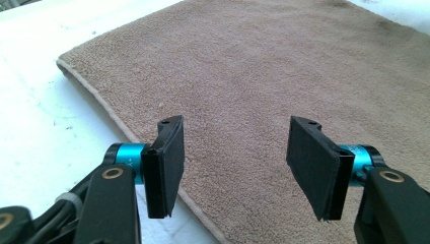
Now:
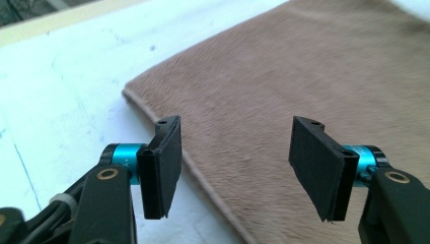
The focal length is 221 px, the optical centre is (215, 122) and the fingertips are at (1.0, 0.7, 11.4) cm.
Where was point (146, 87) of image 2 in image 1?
[80, 60]
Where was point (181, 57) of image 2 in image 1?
[113, 34]
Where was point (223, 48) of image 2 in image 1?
[152, 24]
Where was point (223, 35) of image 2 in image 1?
[154, 15]
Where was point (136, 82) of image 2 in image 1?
[71, 55]
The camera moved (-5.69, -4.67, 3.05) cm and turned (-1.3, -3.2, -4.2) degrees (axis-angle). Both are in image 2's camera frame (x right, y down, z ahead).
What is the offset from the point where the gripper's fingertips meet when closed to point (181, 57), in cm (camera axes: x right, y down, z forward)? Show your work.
Match in image 1: (113, 34)
Lens distortion: small
Corrected for the turn = (113, 34) rotated by (1.3, 3.2, 4.2) degrees = (133, 24)
Disparity in x = 133 - 181 = -48 px
Pixels from centre = 133 - 215 = -82 px
Depth = (focal length * move right - pixels from centre * move ahead) / disparity = (221 * (-5.69) - (-82) * 3.05) / (-48) = (-1257.49 - (-250.1)) / (-48) = -1007.39 / (-48) = 21.0 cm
Right of the camera = (x - centre x) * depth / focal length = (181 - 215) * 21.0 / 221 = -3.2 cm
Down from the camera = (y - centre y) * depth / focal length = (57 - 122) * 21.0 / 221 = -6.2 cm
Offset = (right, down, depth) - fingertips = (-3.2, -6.2, 21.0) - (1.0, 0.7, 11.4) = (-4.2, -6.9, 9.6) cm
Is that point where the fingertips would close? no
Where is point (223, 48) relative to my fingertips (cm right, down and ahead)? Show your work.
Match in image 1: (152, 24)
Lens distortion: small
Corrected for the turn = (152, 24) rotated by (1.3, 3.2, 4.2) degrees = (172, 15)
Disparity in x = 172 - 223 = -51 px
Pixels from centre = 172 - 215 = -43 px
Depth = (focal length * move right - pixels from centre * move ahead) / disparity = (221 * (-5.69) - (-43) * 3.05) / (-51) = (-1257.49 - (-131.15)) / (-51) = -1126.34 / (-51) = 22.1 cm
Right of the camera = (x - centre x) * depth / focal length = (223 - 215) * 22.1 / 221 = 0.8 cm
Down from the camera = (y - centre y) * depth / focal length = (48 - 122) * 22.1 / 221 = -7.4 cm
Offset = (right, down, depth) - fingertips = (0.8, -7.4, 22.1) - (1.0, 0.7, 11.4) = (-0.2, -8.1, 10.7) cm
Is that point where the fingertips would close? no
